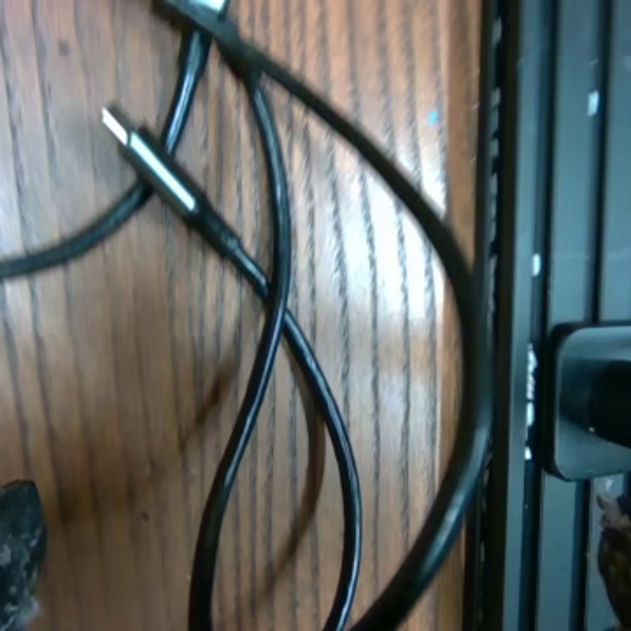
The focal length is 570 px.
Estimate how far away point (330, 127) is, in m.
0.148
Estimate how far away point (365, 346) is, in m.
0.167
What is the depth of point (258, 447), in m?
0.158
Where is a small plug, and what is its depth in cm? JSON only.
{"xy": [156, 167], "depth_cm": 13.4}
